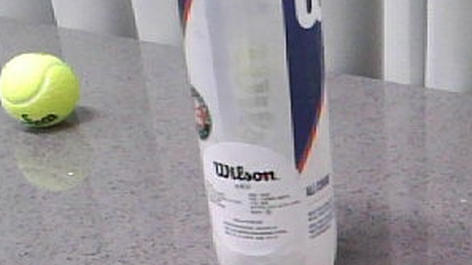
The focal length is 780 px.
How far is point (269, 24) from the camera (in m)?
0.374
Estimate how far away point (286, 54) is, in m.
0.383
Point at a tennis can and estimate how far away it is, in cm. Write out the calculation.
Location: (256, 105)
Endpoints: (196, 115), (326, 95)
Apparent span = √((326 − 196)² + (115 − 95)²) = 132 px
Physical span ≈ 6.9 cm
Distance = focal length × physical span / apparent span = 780 × 6.9 / 132 = 40.8 cm
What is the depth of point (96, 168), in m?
0.637
